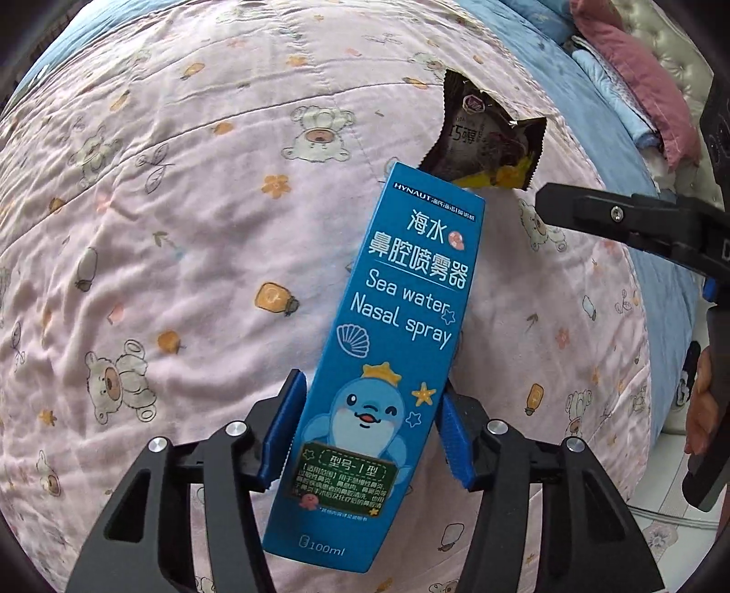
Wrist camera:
**Question:** Report the depth value at the spot at (276,271). I need it in cm.
**Answer:** That's 14.3 cm.

**Question:** So how far is the spot at (350,400) from the spot at (322,94)? I need it in cm.
**Answer:** Around 20.6 cm.

**Question:** Of the spot at (322,94) and the spot at (350,400), which has the smaller depth?
**Answer:** I'd say the spot at (350,400).

**Question:** What's the straight distance from the spot at (503,200) over to the spot at (361,439)? I need it in cm.
**Answer:** Around 18.9 cm.

**Question:** What's the depth of the spot at (361,439) in this frame? I need it in cm.
**Answer:** Looks like 8.9 cm.

**Question:** How much distance separates the camera from the spot at (537,151)? I need it in cm.
**Answer:** About 14.6 cm.

